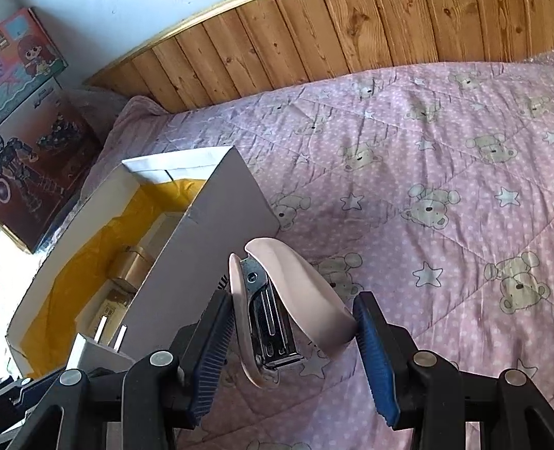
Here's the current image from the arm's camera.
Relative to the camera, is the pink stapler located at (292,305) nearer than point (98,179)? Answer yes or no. Yes
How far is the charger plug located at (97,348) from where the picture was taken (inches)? Looks like 5.0 in.
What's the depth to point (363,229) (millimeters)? Somewhere near 321 mm.
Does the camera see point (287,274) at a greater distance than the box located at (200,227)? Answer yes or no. No
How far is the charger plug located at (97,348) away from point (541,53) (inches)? Around 28.0 in.
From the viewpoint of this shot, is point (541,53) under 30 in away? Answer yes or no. Yes
